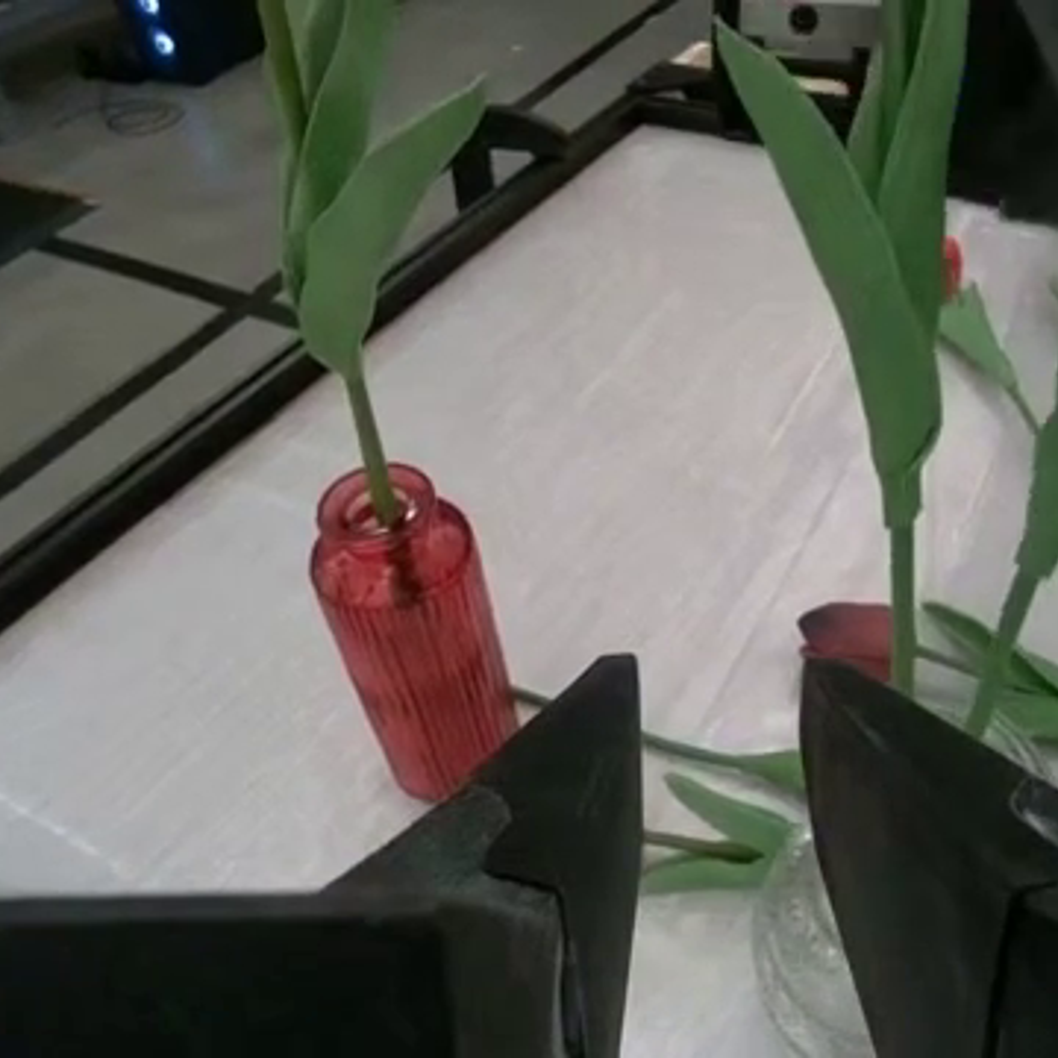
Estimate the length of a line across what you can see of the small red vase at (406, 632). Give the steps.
Actual span ≈ 4.9 cm
Opposite edges: (341, 654), (489, 605)
Span in the image = √((489 − 341)² + (654 − 605)²) = 156 px
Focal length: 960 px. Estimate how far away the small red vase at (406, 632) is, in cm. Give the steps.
Depth = focal length × actual span ÷ span in the image = 960 × 4.9 ÷ 156 = 30.2 cm
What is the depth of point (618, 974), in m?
0.085
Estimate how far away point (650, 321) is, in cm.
57.6
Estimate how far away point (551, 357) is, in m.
0.554
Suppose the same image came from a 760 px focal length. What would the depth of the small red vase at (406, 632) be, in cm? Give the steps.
Depth = focal length × actual span ÷ span in the image = 760 × 4.9 ÷ 156 = 23.9 cm
